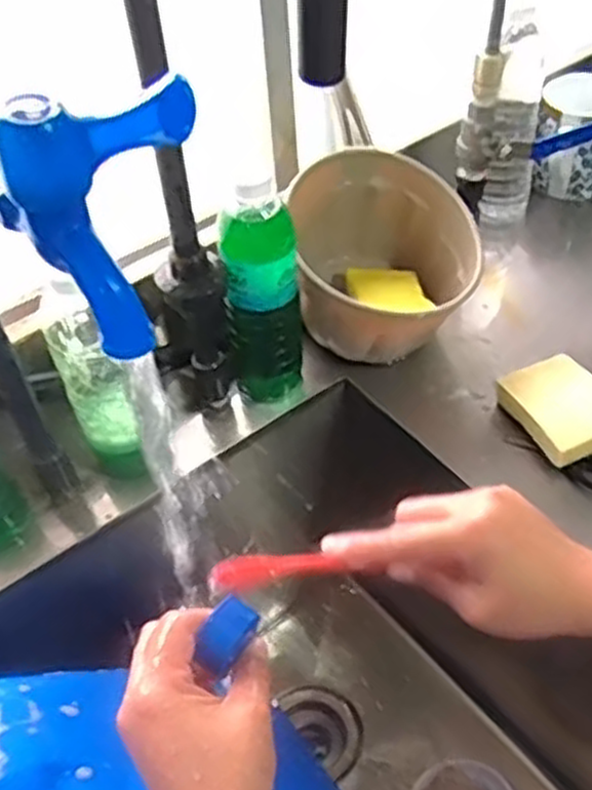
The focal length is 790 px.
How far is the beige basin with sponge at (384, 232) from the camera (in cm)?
70.0
